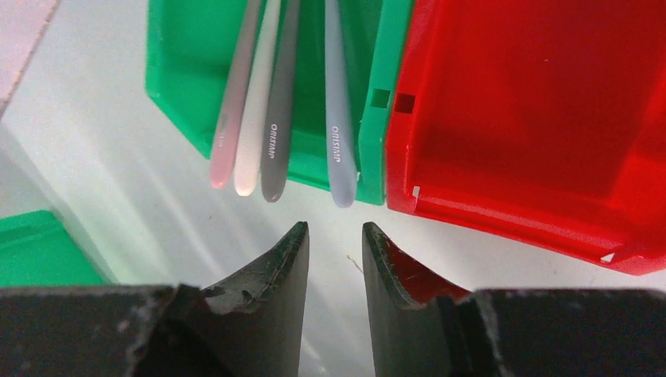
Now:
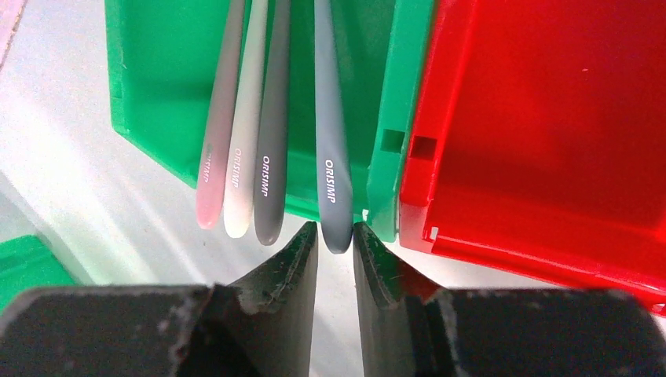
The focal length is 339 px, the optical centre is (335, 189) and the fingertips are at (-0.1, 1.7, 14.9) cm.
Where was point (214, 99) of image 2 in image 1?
[232, 73]
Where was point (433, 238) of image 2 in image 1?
[415, 196]
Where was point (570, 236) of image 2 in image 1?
[536, 202]
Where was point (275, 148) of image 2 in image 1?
[282, 117]
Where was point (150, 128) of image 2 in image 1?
[175, 96]
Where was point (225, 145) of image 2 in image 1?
[239, 115]
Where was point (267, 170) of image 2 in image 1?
[274, 135]
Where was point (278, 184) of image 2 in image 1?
[283, 148]
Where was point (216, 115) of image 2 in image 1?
[232, 87]
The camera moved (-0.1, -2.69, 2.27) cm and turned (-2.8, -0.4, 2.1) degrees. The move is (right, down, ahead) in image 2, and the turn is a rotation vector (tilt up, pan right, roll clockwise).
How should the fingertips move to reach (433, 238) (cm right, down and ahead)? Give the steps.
Match in image 1: (415, 196)
Lens distortion: small
Corrected for the turn = (415, 196) rotated by (2.8, 0.4, -2.1) degrees = (417, 176)
Disparity in y = 176 - 238 = -62 px
Pixels from centre = 176 - 189 = -13 px
Depth = (focal length * move down - pixels from centre * move ahead) / disparity = (339 * (-2.69) - (-13) * 2.27) / (-62) = (-911.91 - (-29.51)) / (-62) = -882.4 / (-62) = 14.2 cm
Right of the camera = (x - centre x) * depth / focal length = (433 - 335) * 14.2 / 339 = 4.1 cm
Down from the camera = (y - centre y) * depth / focal length = (238 - 189) * 14.2 / 339 = 2.1 cm
Offset = (right, down, depth) - fingertips = (4.1, 2.1, 14.2) - (-0.1, 1.7, 14.9) = (4.2, 0.4, -0.7) cm
Would the fingertips close on that exact spot? maybe
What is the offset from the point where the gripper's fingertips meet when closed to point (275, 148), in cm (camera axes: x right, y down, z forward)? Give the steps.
Match in image 1: (282, 117)
Lens distortion: small
Corrected for the turn = (282, 117) rotated by (2.8, 0.4, -2.1) degrees = (281, 102)
Disparity in y = 102 - 148 = -46 px
Pixels from centre = 102 - 189 = -87 px
Depth = (focal length * move down - pixels from centre * move ahead) / disparity = (339 * (-2.69) - (-87) * 2.27) / (-46) = (-911.91 - (-197.49)) / (-46) = -714.42 / (-46) = 15.5 cm
Right of the camera = (x - centre x) * depth / focal length = (275 - 335) * 15.5 / 339 = -2.7 cm
Down from the camera = (y - centre y) * depth / focal length = (148 - 189) * 15.5 / 339 = -1.9 cm
Offset = (right, down, depth) - fingertips = (-2.7, -1.9, 15.5) - (-0.1, 1.7, 14.9) = (-2.6, -3.6, 0.6) cm
Would the fingertips close on that exact spot? no
